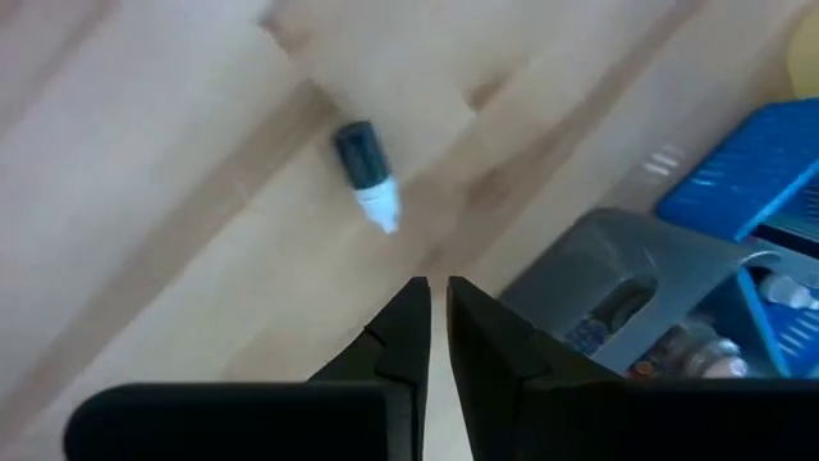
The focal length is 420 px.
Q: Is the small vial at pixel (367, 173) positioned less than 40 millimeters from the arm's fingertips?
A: no
